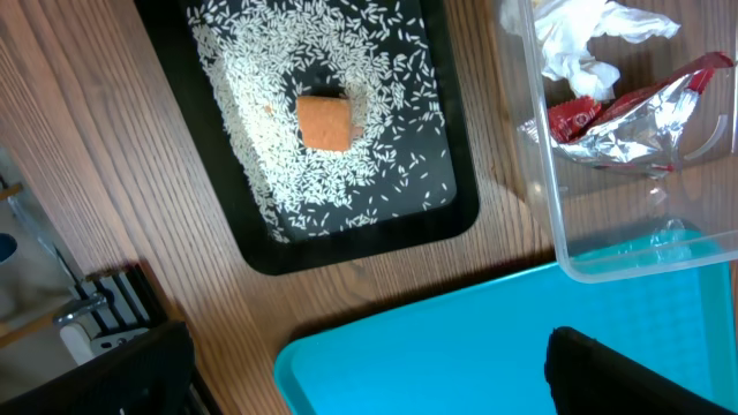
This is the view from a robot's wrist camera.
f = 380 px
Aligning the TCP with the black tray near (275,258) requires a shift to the left.
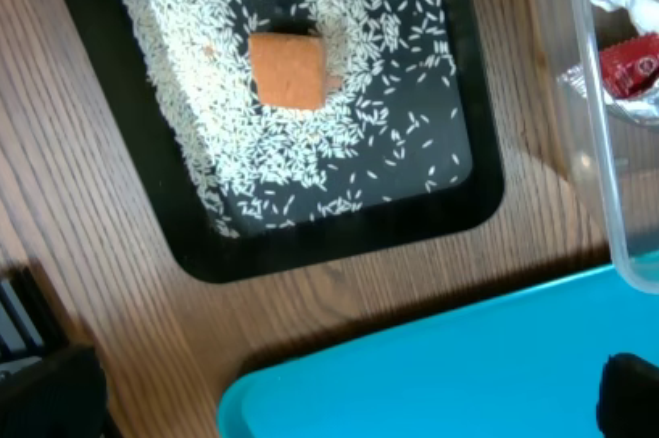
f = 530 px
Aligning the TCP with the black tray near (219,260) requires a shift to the left.
